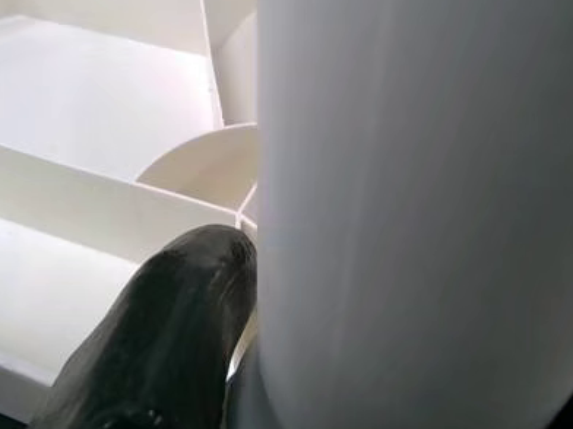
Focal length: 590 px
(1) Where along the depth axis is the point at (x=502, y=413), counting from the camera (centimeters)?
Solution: 5.7 centimeters
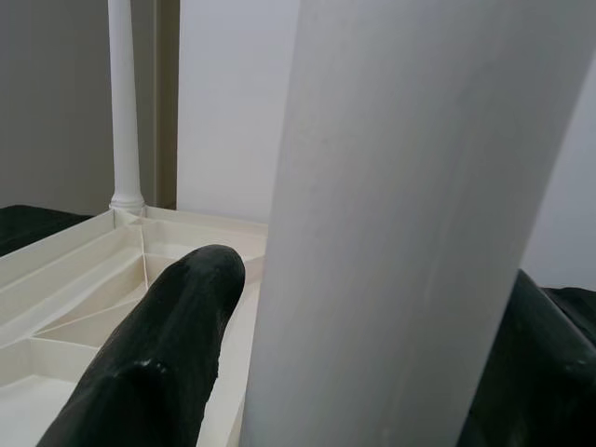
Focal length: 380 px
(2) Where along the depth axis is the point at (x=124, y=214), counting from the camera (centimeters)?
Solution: 54.4 centimeters
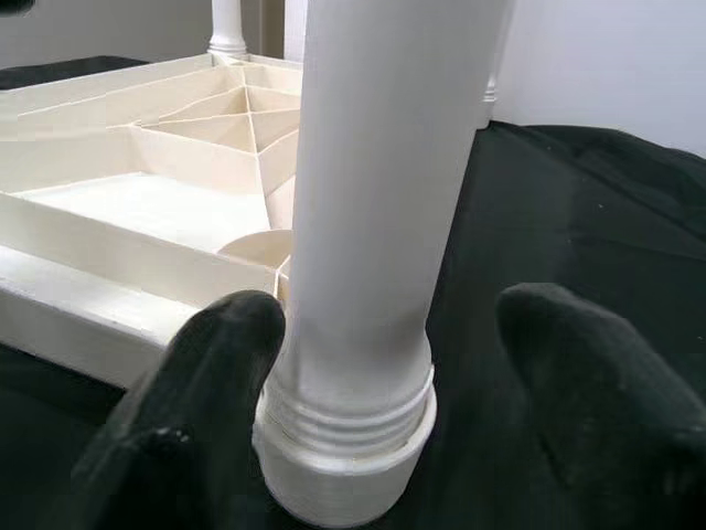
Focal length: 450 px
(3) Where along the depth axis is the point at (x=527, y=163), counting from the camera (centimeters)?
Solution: 42.4 centimeters
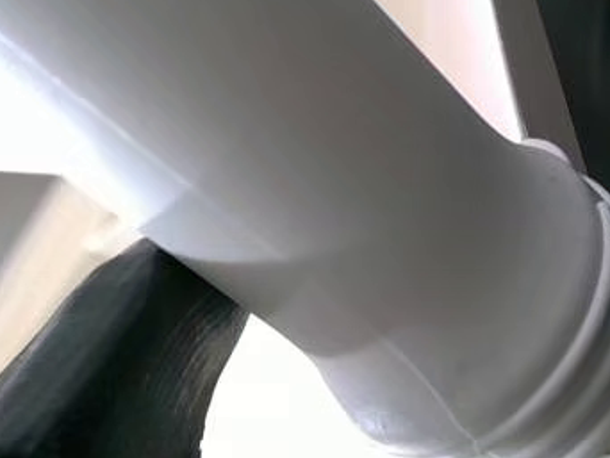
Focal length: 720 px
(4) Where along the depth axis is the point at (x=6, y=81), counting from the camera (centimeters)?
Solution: 6.5 centimeters
